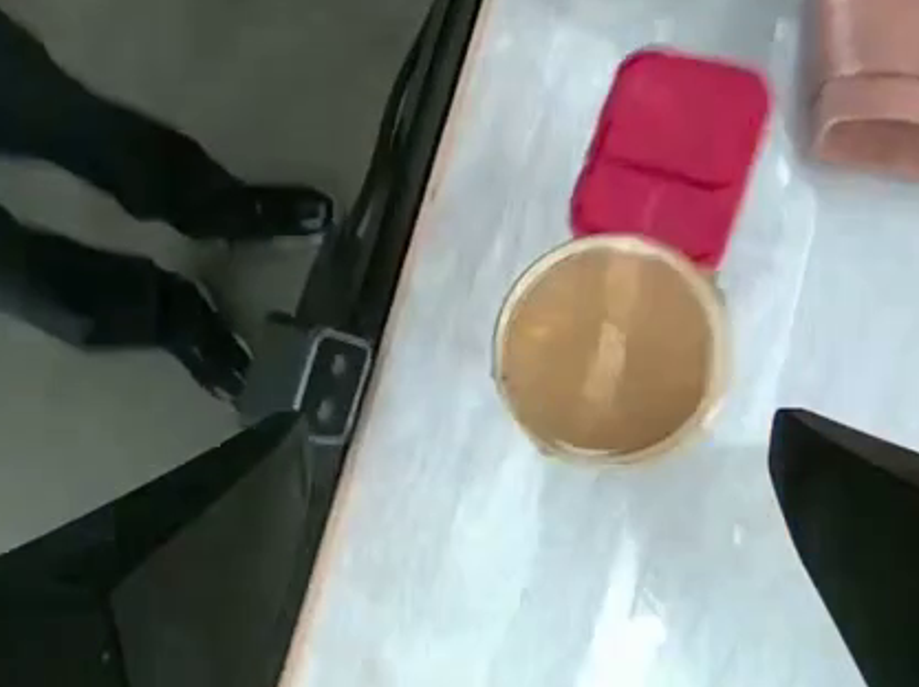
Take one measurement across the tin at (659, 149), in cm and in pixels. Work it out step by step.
Physical size ≈ 4.8 cm
Opposite edges: (596, 128), (748, 179)
Apparent size = sqrt((748 - 596)^2 + (179 - 128)^2) = 160 px
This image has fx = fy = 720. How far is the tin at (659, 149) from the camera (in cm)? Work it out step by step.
Distance from the camera = focal length * physical size / apparent size = 720 * 4.8 / 160 = 21.6 cm
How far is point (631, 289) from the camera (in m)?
0.18
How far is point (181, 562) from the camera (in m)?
0.07
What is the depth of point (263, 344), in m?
0.27
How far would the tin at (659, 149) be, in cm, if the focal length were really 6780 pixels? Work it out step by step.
Distance from the camera = focal length * physical size / apparent size = 6780 * 4.8 / 160 = 203.4 cm
